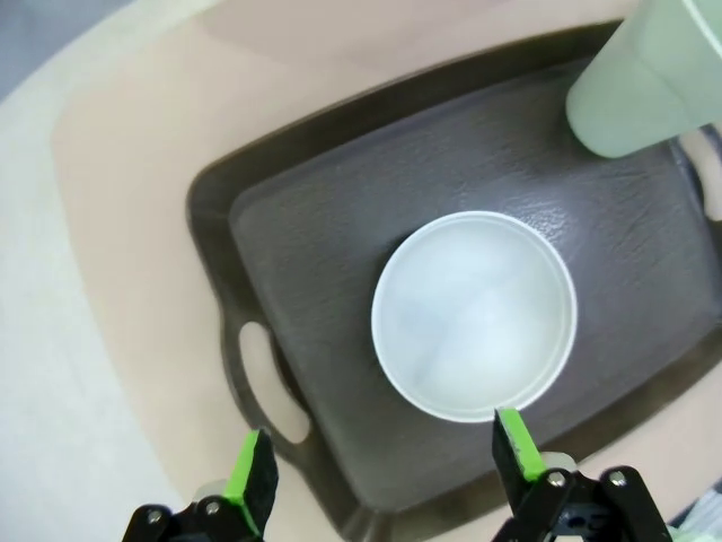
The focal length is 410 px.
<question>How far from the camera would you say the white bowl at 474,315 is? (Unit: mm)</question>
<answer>253 millimeters</answer>
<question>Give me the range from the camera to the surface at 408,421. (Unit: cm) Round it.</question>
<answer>27 centimeters</answer>
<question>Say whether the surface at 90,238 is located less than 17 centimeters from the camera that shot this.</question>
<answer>no</answer>
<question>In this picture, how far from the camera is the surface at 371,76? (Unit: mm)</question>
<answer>262 millimeters</answer>
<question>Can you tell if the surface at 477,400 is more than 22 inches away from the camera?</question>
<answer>no</answer>
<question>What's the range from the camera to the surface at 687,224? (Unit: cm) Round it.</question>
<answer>29 centimeters</answer>
